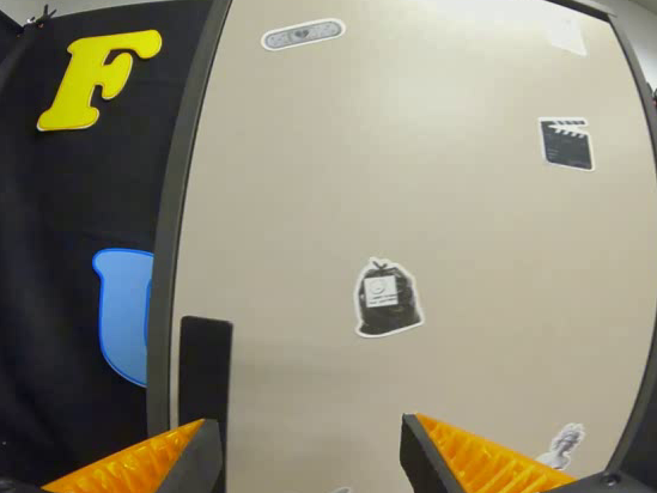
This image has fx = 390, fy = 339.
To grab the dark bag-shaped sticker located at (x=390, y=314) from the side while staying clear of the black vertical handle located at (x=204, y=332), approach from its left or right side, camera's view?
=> right
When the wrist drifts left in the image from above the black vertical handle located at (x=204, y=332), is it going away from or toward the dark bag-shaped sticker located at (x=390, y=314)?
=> away from
